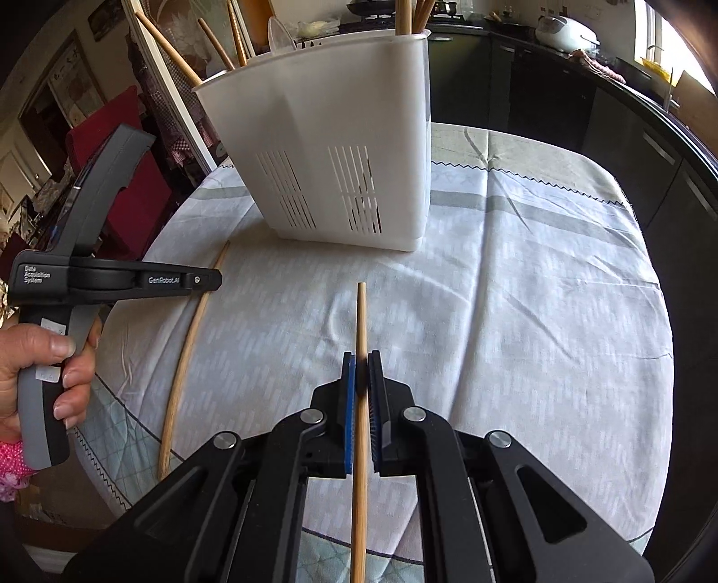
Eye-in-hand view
the cloth at (x=515, y=323) distance to camera (cm): 16.9
camera depth of the holder at (x=340, y=148) (cm): 14.3
the surface at (x=383, y=431) camera distance (cm): 7.5
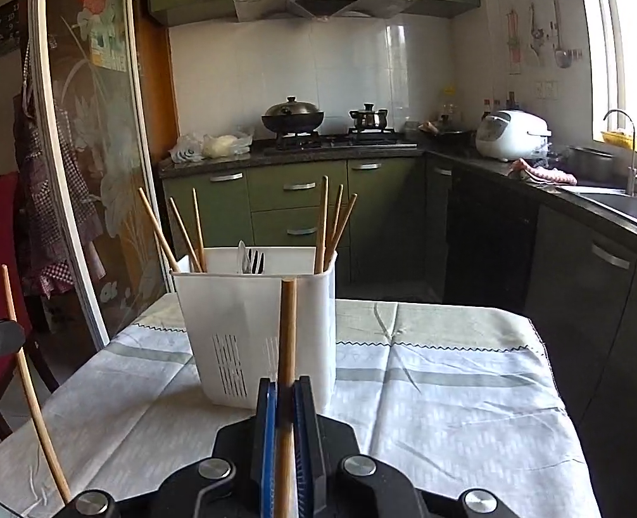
the wok at (x=292, y=122) distance to camera (cm): 189.3
camera depth of the surface at (x=596, y=447) (cm): 74.1
the surface at (x=259, y=468) camera distance (cm): 7.7
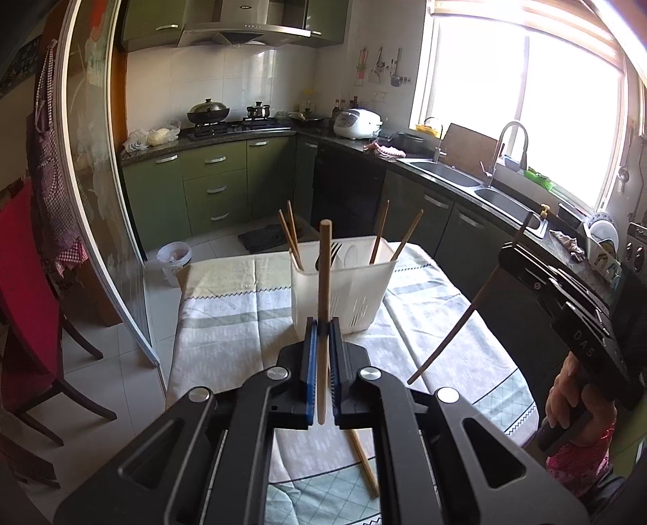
the surface at (x=265, y=366) distance to camera (cm): 35.8
camera depth of the holder at (x=344, y=278) (cm): 32.0
the surface at (x=368, y=98) camera distance (cm): 167.1
